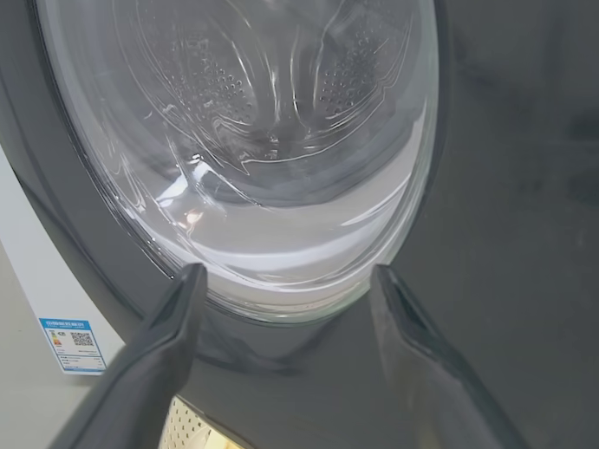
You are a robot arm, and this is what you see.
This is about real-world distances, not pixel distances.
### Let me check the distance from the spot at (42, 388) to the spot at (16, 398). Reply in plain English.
About 33 mm apart.

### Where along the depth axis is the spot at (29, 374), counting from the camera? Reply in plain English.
The camera is 613 mm from the spot at (29, 374).

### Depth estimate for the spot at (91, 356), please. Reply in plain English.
Maybe 556 mm.

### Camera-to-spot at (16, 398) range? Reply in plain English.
Somewhere near 579 mm.

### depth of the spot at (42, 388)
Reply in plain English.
It's 593 mm away.

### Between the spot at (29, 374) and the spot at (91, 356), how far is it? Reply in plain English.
It comes to 142 mm.

